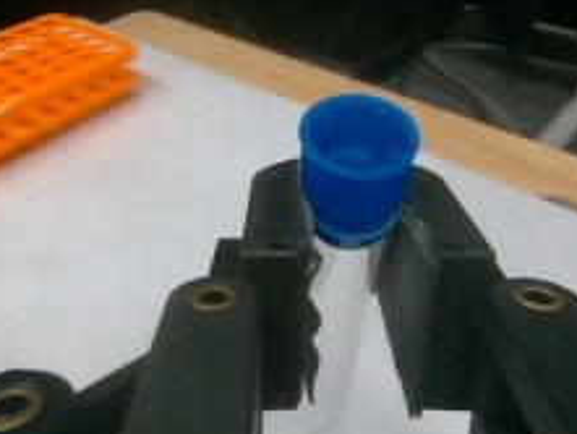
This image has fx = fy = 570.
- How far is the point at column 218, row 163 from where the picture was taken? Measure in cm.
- It's roughly 42.7 centimetres from the lens.
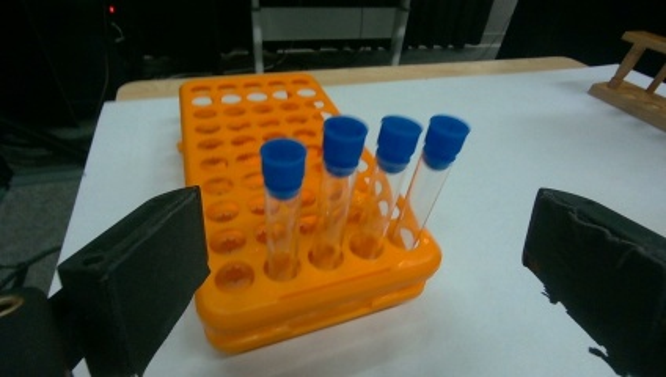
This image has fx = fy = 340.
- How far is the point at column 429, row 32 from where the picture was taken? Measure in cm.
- It's roughly 237.0 centimetres from the lens.
